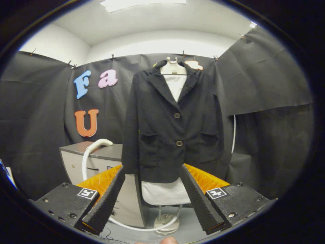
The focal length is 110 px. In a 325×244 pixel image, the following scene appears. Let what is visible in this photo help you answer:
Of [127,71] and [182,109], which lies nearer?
[182,109]

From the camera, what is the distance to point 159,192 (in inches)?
15.66

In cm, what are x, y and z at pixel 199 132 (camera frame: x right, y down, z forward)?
(15.9, 5.0, 45.1)

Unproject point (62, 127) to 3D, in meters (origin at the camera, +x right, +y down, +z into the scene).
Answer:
(-1.071, 0.065, 0.800)

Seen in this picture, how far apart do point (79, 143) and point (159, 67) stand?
2.647 ft

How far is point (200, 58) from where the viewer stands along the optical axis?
987 mm

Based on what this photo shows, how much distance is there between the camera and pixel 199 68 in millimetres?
968

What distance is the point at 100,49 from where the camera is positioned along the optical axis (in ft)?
3.53

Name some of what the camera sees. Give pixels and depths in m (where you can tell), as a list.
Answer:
- curved white hose (84, 162): 0.372 m
- white hanger (173, 67)
- black blazer (171, 125): 0.449 m

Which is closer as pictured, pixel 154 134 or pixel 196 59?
pixel 154 134

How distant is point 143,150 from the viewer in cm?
42.8

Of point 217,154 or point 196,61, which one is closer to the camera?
point 217,154

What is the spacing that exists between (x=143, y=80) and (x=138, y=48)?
94.4cm

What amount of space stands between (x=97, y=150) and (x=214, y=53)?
1.60 metres

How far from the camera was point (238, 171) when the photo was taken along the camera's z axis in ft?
2.32

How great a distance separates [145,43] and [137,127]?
1.29 meters

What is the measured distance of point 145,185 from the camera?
411 millimetres

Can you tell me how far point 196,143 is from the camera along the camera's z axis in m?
0.44
